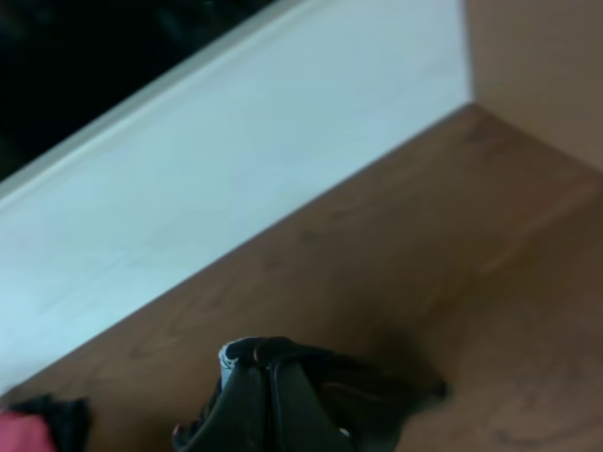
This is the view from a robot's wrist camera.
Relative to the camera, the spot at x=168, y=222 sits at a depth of 77 cm.
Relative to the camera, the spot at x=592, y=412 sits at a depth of 51 cm.
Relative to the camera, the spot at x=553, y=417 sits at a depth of 52 cm.
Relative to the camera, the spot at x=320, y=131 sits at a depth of 80 cm.
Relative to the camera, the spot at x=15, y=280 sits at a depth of 70 cm.
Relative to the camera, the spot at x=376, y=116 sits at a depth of 83 cm.
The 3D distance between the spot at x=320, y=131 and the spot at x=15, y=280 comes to 64 cm.
